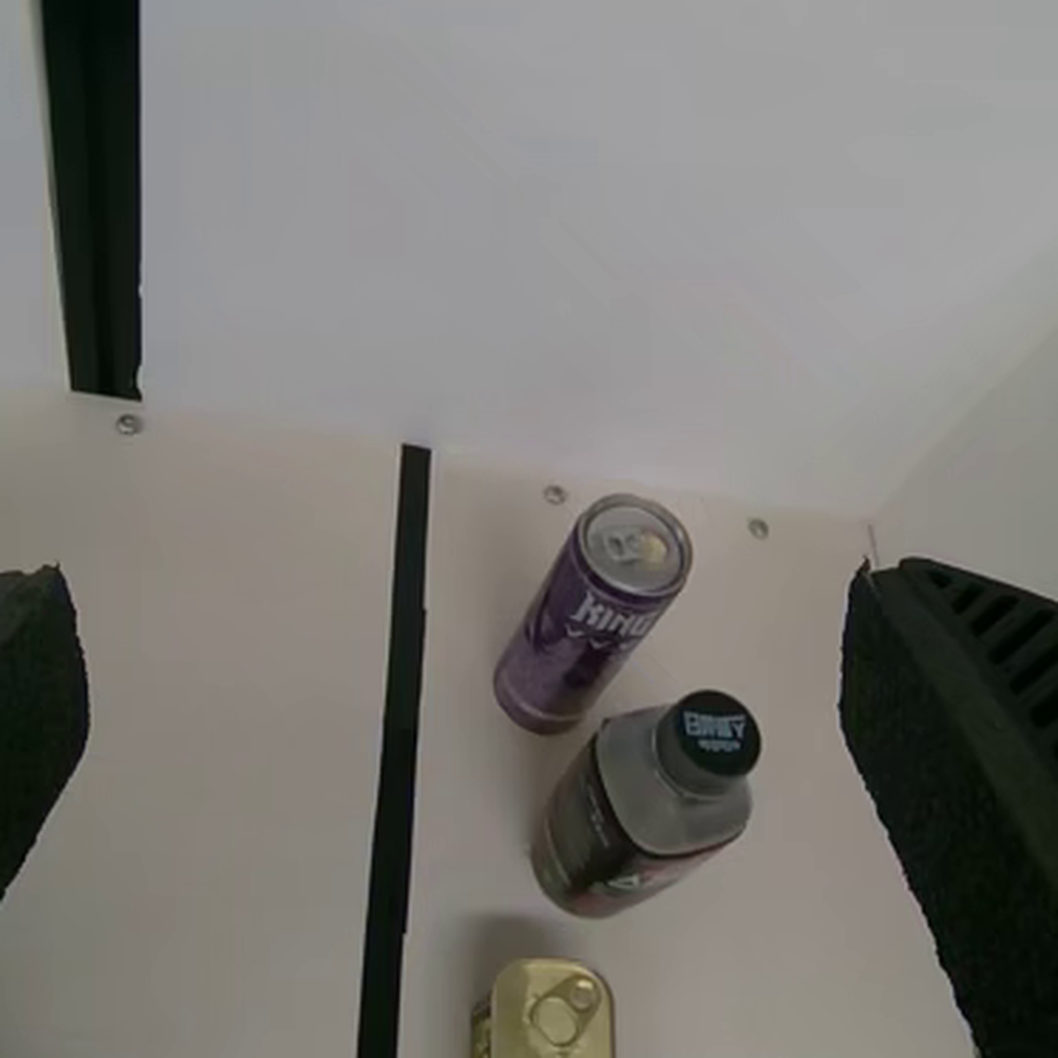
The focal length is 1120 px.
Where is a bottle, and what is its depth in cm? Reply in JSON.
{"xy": [650, 795], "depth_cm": 46.1}
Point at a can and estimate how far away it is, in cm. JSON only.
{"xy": [619, 568], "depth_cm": 49.7}
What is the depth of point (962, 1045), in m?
0.577
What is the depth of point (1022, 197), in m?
0.542
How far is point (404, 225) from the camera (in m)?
0.549
